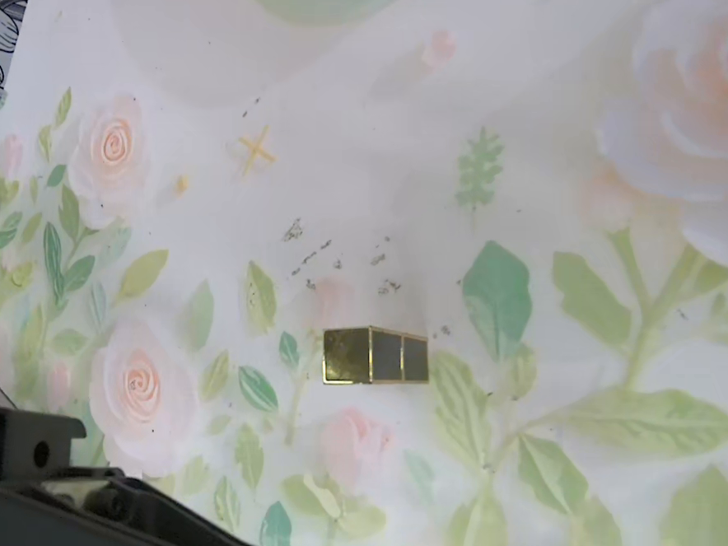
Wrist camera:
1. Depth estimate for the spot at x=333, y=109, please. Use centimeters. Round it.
Roughly 35 centimeters
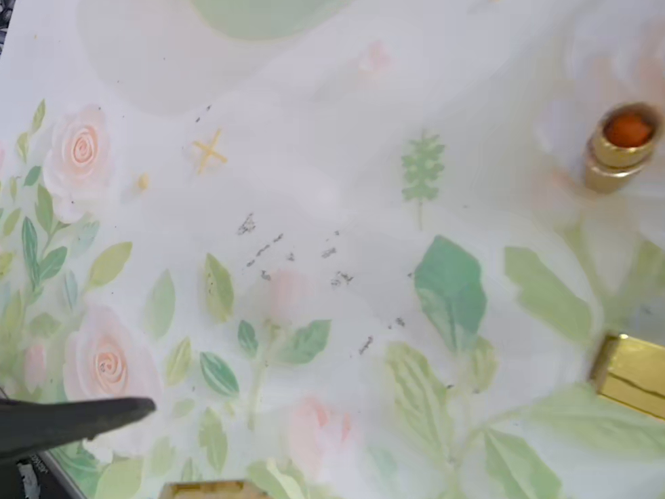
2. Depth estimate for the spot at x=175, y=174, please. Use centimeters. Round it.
Roughly 32 centimeters
